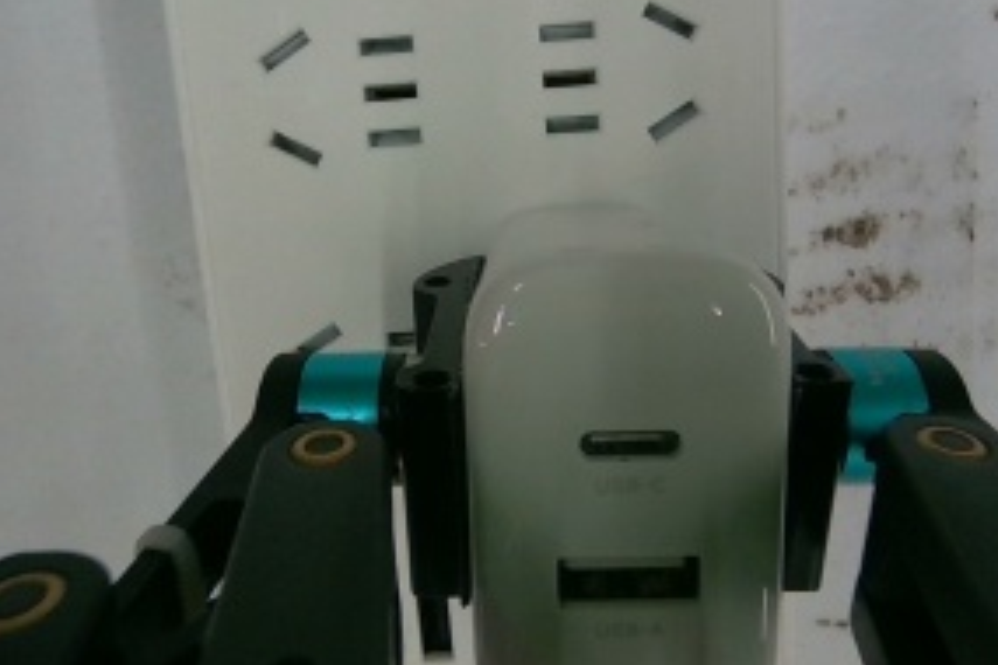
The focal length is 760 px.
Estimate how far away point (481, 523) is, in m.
0.078
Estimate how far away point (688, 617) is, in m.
0.076
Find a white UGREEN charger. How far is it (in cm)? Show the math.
Pixel: (628, 334)
Endpoints: (467, 453), (782, 453)
Apparent size = 782 - 467 = 315 px
Actual size ≈ 3.1 cm
Distance from the camera = focal length * actual size / apparent size = 760 * 3.1 / 315 = 7.5 cm
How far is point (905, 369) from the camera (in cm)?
8.8
